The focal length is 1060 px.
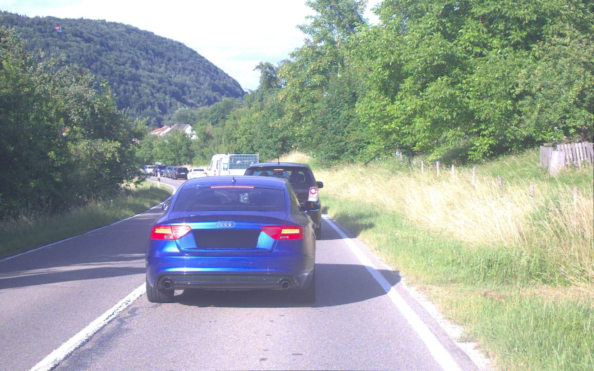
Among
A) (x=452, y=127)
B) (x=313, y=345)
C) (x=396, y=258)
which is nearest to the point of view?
(x=313, y=345)

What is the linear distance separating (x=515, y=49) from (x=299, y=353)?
36.3m

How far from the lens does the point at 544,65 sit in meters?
42.5

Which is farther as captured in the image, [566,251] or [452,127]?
[452,127]

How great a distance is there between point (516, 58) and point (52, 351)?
34.9m

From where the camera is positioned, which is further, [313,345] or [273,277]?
[273,277]

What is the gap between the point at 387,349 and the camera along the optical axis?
28.7 ft

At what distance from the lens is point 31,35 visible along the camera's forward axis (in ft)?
152

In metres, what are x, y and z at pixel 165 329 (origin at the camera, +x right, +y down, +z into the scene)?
(-1.20, 1.37, 9.88)

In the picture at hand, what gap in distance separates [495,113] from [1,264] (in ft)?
91.1

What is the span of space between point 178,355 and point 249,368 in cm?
81

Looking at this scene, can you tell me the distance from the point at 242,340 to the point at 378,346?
1.18 meters

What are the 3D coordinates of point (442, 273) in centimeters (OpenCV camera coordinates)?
(195, 120, 1401)

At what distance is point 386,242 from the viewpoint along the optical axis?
1981 centimetres

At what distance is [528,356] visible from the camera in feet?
26.8

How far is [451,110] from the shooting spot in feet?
138

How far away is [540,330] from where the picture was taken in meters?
9.25

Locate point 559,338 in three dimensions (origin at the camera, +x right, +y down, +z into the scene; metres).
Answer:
(2.18, 1.29, 8.74)

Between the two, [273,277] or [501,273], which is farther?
[501,273]

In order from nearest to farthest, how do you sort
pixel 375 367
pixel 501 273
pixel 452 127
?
pixel 375 367
pixel 501 273
pixel 452 127

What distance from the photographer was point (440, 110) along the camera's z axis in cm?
4135

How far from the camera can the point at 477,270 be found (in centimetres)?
1394

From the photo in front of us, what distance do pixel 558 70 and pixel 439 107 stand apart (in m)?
6.71
